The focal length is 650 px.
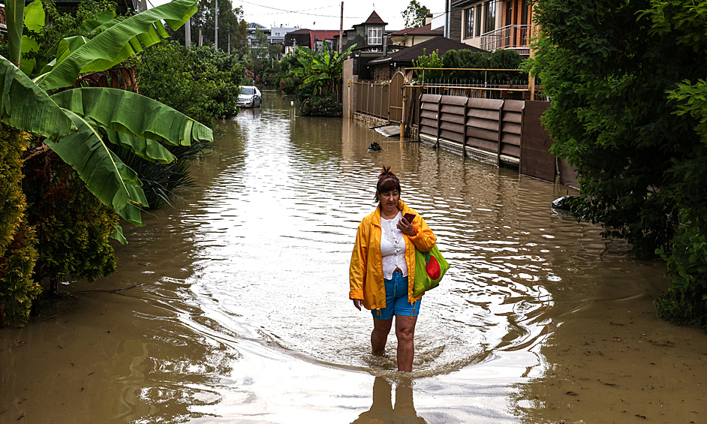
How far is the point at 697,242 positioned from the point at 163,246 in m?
6.50

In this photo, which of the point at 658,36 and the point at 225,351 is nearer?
the point at 225,351

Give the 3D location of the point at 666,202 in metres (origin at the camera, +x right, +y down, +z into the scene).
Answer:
(3.40, -0.10, 7.11)

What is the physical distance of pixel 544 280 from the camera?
768cm

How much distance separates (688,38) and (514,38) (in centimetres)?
3244

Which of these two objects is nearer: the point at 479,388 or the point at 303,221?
the point at 479,388

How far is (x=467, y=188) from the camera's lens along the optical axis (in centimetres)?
1416

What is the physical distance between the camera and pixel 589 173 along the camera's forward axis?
28.1ft

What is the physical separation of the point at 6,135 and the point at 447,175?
12.1 m

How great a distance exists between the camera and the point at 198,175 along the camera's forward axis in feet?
51.1

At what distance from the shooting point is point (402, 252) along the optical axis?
16.6ft

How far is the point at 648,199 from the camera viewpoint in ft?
25.4

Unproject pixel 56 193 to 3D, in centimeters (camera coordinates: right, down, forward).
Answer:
(-276, -17, 609)

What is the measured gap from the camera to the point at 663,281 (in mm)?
7492

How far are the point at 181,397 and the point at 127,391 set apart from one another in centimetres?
41

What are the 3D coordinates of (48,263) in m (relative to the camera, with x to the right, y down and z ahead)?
(-2.84, 0.48, 6.10)

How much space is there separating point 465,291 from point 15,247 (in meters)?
4.55

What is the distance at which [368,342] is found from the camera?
233 inches

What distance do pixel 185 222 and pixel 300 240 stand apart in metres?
2.18

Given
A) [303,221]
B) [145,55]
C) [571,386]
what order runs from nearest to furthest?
[571,386]
[303,221]
[145,55]

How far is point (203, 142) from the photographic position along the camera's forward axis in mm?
17828

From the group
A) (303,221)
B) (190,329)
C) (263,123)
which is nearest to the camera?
(190,329)

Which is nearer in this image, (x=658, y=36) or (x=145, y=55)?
(x=658, y=36)
